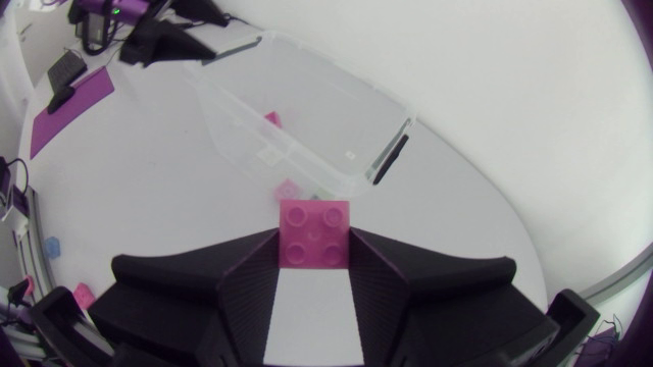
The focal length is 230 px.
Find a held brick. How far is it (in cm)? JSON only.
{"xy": [313, 234], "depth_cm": 9.6}
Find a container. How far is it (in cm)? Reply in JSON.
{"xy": [337, 121], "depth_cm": 37.9}
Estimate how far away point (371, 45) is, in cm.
54.7
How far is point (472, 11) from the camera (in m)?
0.326
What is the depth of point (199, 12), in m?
0.207
